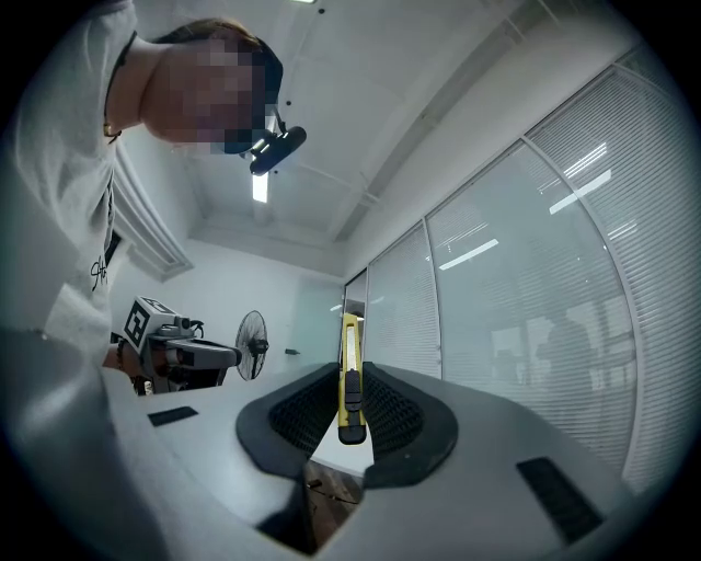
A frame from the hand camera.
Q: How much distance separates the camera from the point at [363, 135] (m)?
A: 1.67 m
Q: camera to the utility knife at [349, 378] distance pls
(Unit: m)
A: 0.10 m
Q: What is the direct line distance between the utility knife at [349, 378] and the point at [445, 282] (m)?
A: 1.26 m
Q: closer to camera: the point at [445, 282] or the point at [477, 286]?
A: The point at [477, 286]
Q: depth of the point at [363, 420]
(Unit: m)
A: 0.08 m
